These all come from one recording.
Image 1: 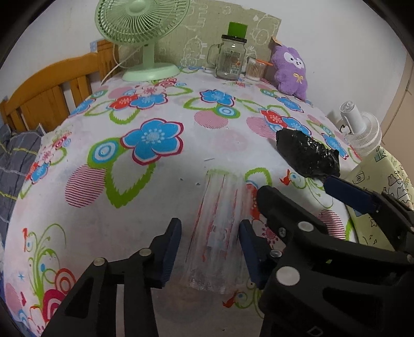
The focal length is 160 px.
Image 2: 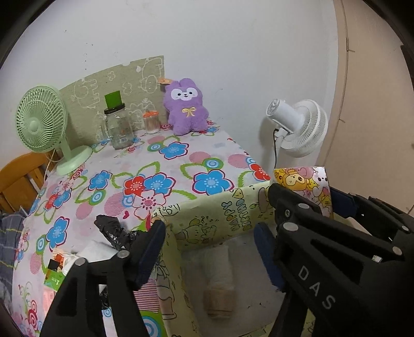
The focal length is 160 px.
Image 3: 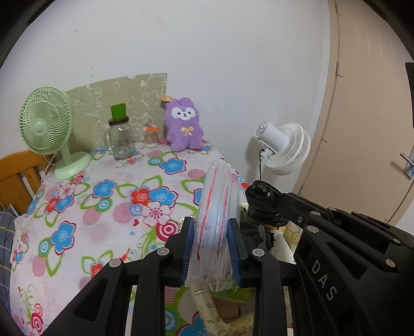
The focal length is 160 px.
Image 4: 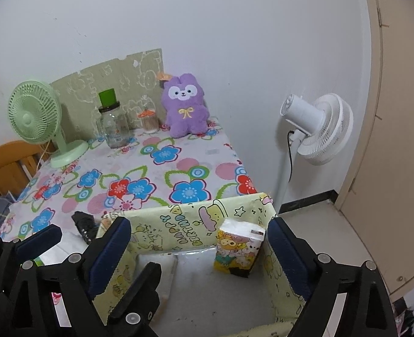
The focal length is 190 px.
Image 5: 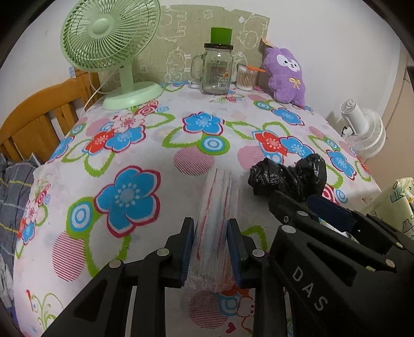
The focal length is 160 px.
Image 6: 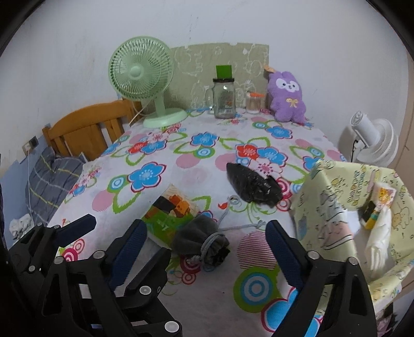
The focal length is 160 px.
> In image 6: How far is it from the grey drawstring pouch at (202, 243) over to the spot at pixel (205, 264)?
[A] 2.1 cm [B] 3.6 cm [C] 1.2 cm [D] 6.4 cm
[B]
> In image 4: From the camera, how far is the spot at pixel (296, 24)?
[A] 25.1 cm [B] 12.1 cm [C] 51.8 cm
[C]
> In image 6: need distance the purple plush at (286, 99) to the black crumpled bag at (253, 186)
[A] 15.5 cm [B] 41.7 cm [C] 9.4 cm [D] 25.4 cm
[B]
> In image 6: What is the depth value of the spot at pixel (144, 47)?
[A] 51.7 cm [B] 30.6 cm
[B]
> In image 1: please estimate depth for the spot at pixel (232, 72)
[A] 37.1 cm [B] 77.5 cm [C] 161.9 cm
[A]
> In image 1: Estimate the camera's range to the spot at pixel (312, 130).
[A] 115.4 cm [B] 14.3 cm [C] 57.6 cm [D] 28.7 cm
[D]
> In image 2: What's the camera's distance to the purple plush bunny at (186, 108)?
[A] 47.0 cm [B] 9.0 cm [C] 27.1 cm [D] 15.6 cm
[A]
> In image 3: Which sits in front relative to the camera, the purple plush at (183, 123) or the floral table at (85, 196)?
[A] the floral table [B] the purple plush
[A]
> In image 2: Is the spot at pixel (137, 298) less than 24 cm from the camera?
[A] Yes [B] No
[A]
